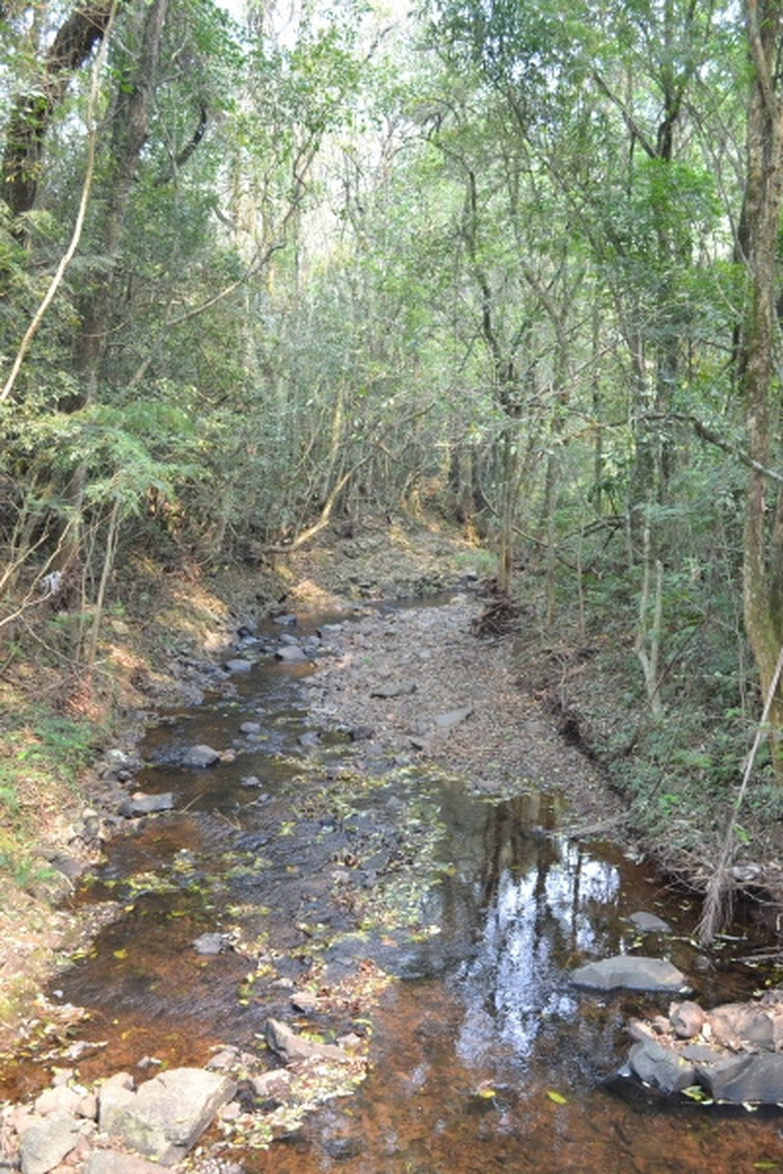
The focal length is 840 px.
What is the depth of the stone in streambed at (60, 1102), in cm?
478.1
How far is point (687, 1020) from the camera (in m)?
5.676
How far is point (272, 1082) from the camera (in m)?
5.086
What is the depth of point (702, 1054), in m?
5.363
